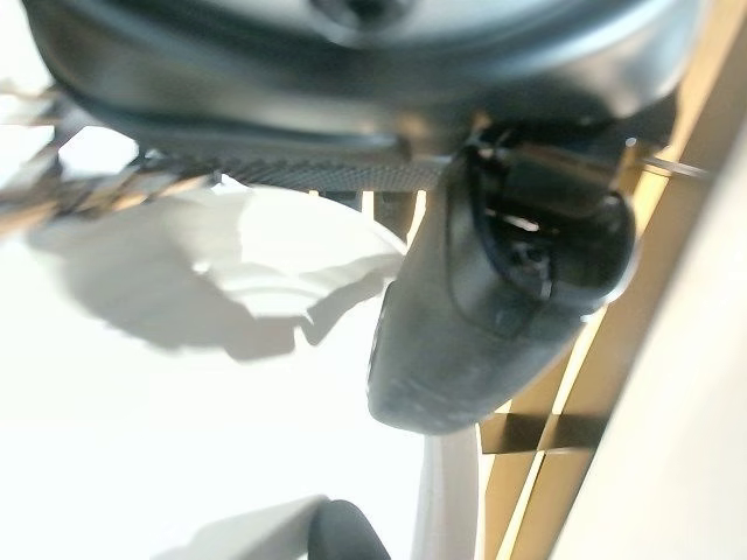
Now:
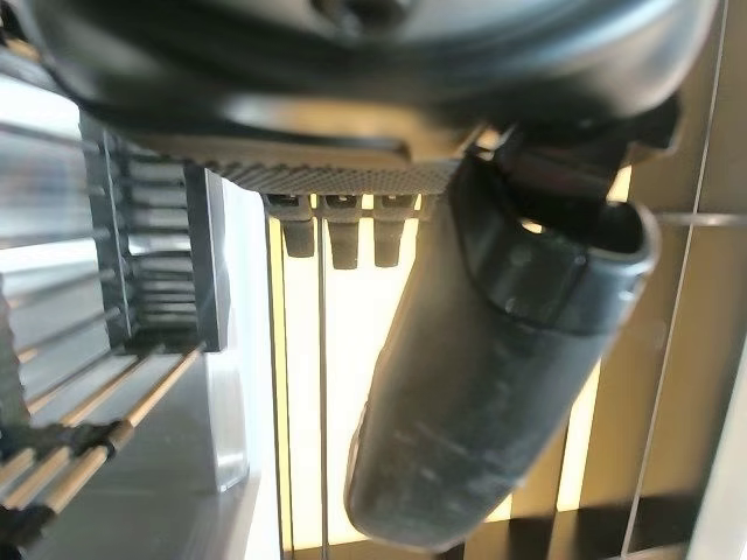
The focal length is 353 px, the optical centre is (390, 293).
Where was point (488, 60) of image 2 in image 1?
on the gripper
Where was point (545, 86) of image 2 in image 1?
on the gripper
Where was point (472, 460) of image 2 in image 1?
on the gripper
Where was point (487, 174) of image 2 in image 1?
on the gripper
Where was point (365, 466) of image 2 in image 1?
on the gripper
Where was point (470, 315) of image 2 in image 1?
on the gripper
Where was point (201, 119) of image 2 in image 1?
on the gripper
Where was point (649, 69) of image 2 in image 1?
on the gripper
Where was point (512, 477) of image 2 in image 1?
on the gripper
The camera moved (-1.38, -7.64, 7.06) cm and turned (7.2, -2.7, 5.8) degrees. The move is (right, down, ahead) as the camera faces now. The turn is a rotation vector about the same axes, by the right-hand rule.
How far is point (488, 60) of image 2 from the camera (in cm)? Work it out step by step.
Same point in image 1: it moves with the camera, so can't triangulate
Depth by eye ~ 4.4 cm
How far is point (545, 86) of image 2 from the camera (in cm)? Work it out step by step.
Same point in image 1: it moves with the camera, so can't triangulate
Depth by eye ~ 4.6 cm
